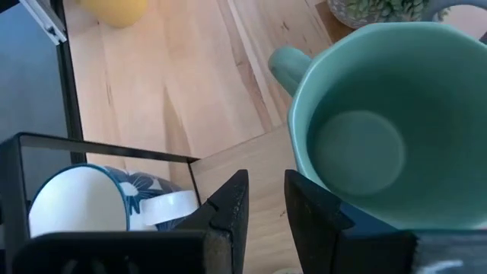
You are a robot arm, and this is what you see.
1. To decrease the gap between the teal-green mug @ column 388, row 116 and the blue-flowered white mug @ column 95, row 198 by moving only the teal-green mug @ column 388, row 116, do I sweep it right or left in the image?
left
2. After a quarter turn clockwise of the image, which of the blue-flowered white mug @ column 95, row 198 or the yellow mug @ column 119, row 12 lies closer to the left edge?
the blue-flowered white mug
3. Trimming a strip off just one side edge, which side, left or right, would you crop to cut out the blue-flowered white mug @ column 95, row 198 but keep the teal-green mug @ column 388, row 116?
left
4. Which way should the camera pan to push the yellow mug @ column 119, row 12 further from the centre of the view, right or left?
right
